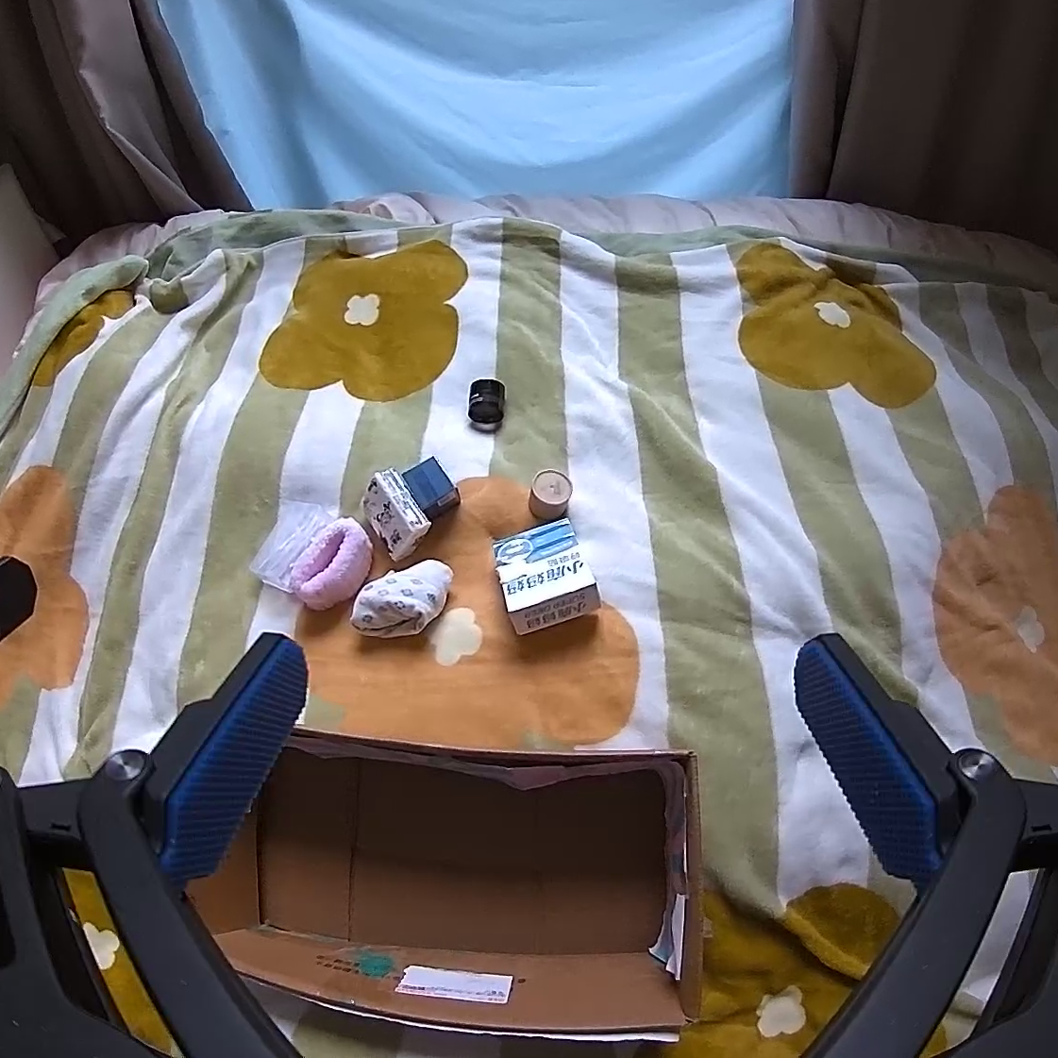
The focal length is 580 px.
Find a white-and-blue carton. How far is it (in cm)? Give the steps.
Position in the image: (547, 577)
Opposite edges: (500, 590), (587, 563)
Size in the image = √((587 − 500)² + (590 − 563)²) = 91 px
Actual size ≈ 6.2 cm
Depth = focal length × actual size ÷ size in the image = 580 × 6.2 ÷ 91 = 39.5 cm
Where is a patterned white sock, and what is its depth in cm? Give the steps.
Position in the image: (399, 596)
Opposite edges: (392, 571), (414, 634)
Size in the image = √((414 − 392)² + (634 − 571)²) = 67 px
Actual size ≈ 4.8 cm
Depth = focal length × actual size ÷ size in the image = 580 × 4.8 ÷ 67 = 41.6 cm
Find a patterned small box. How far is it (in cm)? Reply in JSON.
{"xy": [396, 513], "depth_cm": 43.5}
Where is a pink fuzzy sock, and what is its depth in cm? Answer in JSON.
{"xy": [329, 560], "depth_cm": 42.6}
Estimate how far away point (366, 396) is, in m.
0.54
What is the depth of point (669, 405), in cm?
50.9
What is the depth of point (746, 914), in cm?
27.3
